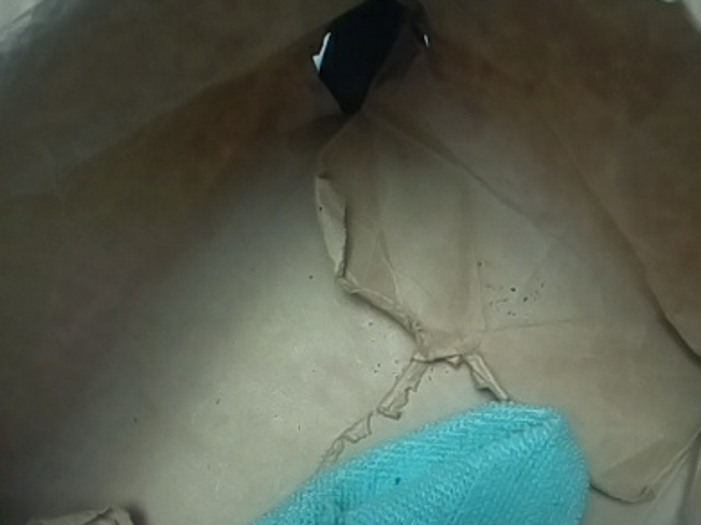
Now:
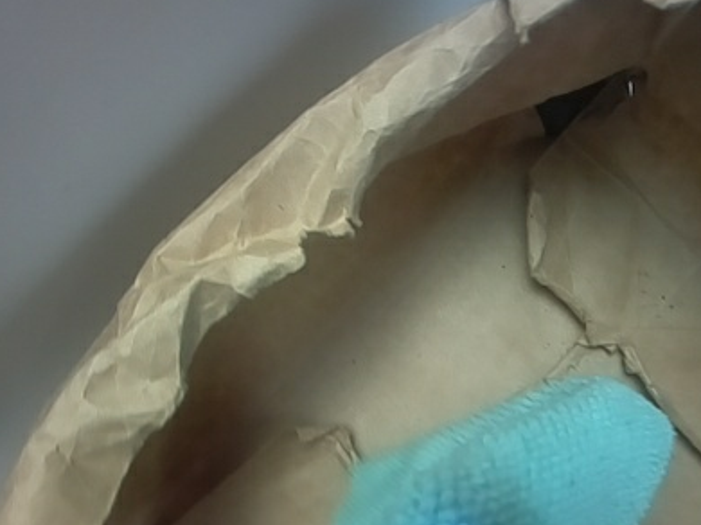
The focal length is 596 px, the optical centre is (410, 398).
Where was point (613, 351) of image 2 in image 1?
[458, 363]
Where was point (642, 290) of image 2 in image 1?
[484, 283]
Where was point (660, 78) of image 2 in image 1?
[442, 10]
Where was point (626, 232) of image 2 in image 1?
[455, 216]
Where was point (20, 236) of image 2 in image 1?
out of view
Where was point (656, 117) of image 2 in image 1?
[460, 68]
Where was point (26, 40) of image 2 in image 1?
out of view
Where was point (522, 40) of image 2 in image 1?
out of view
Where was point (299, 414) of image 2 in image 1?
[72, 496]
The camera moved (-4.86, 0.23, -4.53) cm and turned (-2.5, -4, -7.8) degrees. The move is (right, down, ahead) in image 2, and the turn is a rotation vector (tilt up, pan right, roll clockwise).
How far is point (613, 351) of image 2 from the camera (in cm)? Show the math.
In image 1: (458, 363)
Lens distortion: small
Corrected for the turn = (458, 363) rotated by (2.5, 4, 7.8) degrees = (506, 346)
Parallax in x = 506 - 613 = -107 px
Pixels from centre = 506 - 410 = 96 px
Depth = (focal length * move right - pixels from centre * move ahead) / parallax = (596 * (-4.86) - 96 * (-4.53)) / (-107) = (-2896.56 - (-434.88)) / (-107) = -2461.68 / (-107) = 23.0 cm
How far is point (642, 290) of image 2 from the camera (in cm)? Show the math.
In image 1: (484, 283)
Lens distortion: small
Corrected for the turn = (484, 283) rotated by (2.5, 4, 7.8) degrees = (545, 269)
Parallax in x = 545 - 642 = -97 px
Pixels from centre = 545 - 410 = 135 px
Depth = (focal length * move right - pixels from centre * move ahead) / parallax = (596 * (-4.86) - 135 * (-4.53)) / (-97) = (-2896.56 - (-611.55)) / (-97) = -2285.01 / (-97) = 23.6 cm
